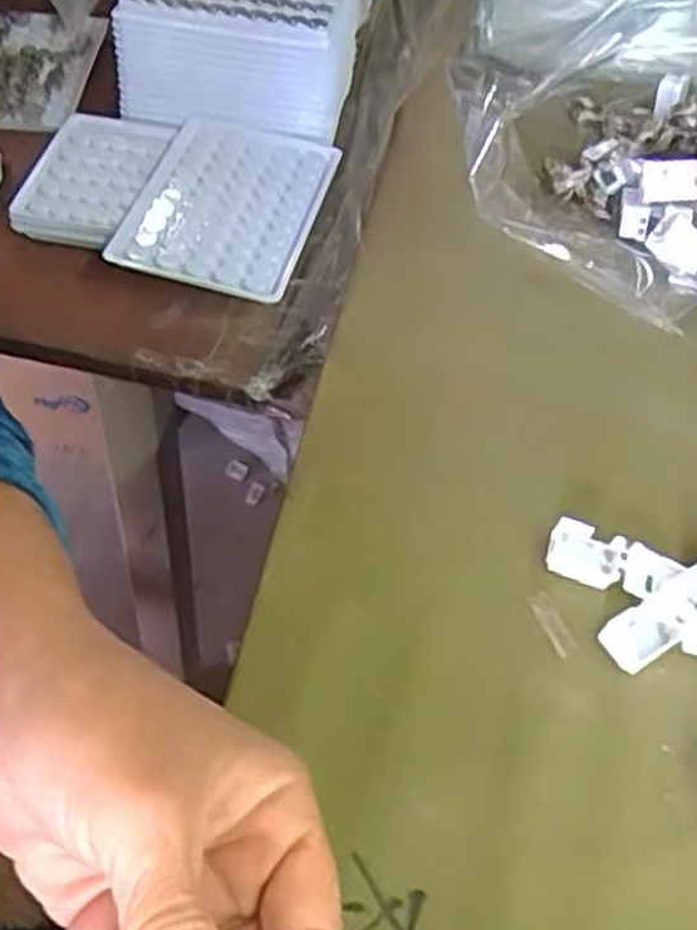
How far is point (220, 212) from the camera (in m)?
0.509
